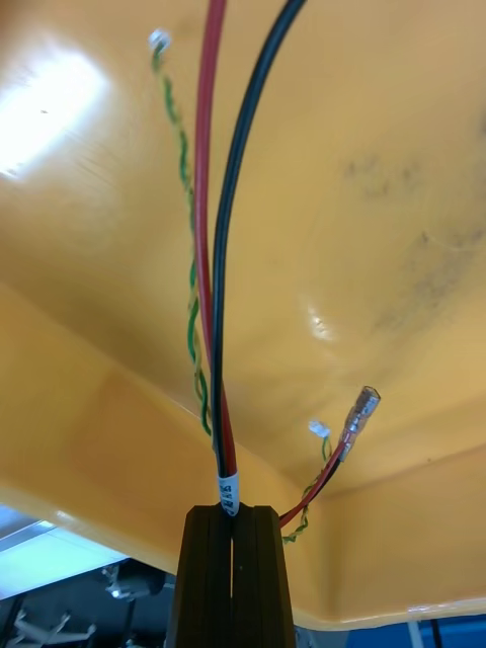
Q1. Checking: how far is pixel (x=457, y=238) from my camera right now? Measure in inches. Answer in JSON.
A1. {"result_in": 5.1}

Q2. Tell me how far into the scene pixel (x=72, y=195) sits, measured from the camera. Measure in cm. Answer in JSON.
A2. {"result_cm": 12.9}

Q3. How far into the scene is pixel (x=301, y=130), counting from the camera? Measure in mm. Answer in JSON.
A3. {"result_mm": 112}

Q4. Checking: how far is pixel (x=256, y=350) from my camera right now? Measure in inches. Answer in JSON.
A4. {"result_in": 6.7}

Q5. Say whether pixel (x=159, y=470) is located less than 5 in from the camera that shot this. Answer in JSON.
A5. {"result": false}

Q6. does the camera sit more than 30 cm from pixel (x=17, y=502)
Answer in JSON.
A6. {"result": false}

